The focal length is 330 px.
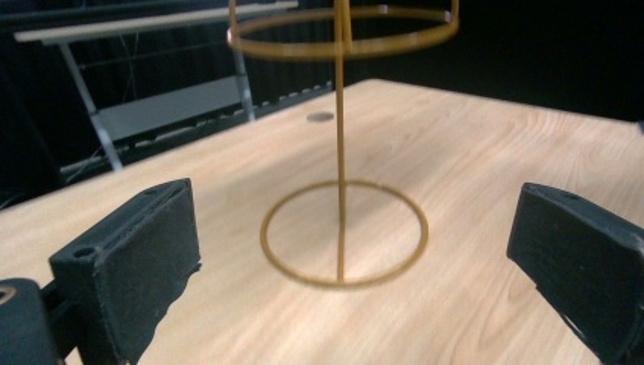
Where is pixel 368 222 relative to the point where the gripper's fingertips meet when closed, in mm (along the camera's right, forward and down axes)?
(36, 214, 32)

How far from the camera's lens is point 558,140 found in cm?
45.0

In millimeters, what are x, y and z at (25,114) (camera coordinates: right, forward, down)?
(-1115, 1228, -256)

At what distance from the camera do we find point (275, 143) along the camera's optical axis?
0.507 metres

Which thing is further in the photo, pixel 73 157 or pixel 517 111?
pixel 73 157

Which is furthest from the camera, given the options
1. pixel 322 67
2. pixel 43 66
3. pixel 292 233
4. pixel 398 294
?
pixel 322 67

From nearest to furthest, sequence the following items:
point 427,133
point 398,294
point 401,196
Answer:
point 398,294, point 401,196, point 427,133

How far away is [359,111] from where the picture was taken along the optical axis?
602 millimetres

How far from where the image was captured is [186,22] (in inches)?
43.38

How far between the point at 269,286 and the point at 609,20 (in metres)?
0.945

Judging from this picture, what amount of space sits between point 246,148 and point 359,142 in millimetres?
170

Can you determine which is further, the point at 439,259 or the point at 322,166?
the point at 322,166

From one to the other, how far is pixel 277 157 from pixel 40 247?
0.920 ft

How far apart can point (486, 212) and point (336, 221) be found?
0.150 metres

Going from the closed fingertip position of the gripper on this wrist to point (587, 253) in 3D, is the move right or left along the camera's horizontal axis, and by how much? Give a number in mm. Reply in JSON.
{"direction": "right", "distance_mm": 46}

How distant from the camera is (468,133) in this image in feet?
1.616

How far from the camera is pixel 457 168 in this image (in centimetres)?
40.5

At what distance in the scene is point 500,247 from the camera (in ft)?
0.936

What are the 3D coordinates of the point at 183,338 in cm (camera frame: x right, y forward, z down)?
(-9.8, 23.2, 11.0)

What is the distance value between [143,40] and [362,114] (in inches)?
62.08

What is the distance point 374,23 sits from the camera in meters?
1.506

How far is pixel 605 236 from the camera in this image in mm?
65

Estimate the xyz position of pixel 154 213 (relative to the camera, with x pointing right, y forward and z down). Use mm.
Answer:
(-37, 72, 7)

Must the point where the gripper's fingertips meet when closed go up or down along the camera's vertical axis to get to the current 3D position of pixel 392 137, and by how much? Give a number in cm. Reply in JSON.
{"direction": "up", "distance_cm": 7.6}

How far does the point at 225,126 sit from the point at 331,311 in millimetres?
2113

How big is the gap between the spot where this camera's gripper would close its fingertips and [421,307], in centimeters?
16.3

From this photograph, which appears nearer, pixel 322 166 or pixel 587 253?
pixel 587 253
